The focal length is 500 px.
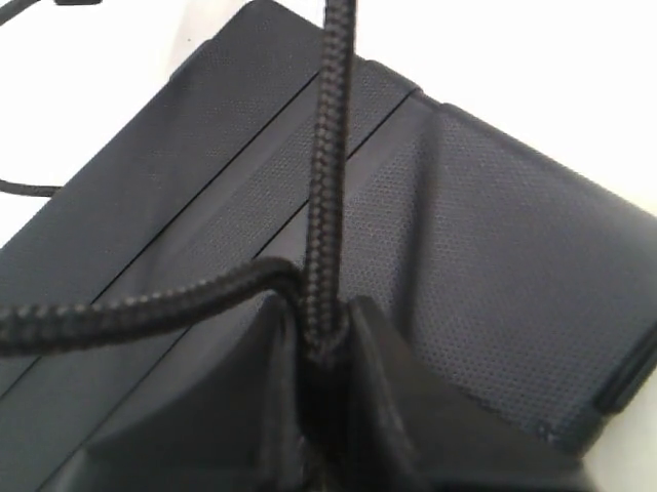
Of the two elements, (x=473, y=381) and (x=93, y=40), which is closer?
(x=473, y=381)

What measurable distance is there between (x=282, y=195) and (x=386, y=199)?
0.124 ft

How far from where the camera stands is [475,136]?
172mm

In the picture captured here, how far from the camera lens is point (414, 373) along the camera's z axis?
0.282 ft

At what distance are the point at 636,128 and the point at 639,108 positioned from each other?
0.010 metres

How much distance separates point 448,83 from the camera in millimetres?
254

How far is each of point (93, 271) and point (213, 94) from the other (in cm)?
8.6

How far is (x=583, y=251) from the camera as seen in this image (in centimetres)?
14.6

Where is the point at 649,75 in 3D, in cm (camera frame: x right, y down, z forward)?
(14.0, -6.4, 22.1)

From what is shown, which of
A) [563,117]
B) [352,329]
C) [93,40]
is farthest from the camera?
[93,40]

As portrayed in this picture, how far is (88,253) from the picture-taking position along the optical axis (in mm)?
202

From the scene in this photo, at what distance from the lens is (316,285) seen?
112mm

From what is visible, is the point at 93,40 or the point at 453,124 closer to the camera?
the point at 453,124

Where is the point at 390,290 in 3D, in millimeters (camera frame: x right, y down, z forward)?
(20, 21, 160)

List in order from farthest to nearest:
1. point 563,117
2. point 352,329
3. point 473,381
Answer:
point 563,117, point 473,381, point 352,329

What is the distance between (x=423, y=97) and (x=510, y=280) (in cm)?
7.5

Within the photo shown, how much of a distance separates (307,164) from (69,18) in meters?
0.309

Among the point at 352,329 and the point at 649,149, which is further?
the point at 649,149

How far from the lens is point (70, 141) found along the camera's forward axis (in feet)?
1.103

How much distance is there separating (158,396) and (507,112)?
0.625 feet

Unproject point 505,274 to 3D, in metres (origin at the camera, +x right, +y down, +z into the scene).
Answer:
(0.053, 0.015, 0.151)

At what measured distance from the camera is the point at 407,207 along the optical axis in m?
0.169

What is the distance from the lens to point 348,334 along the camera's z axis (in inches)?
4.33
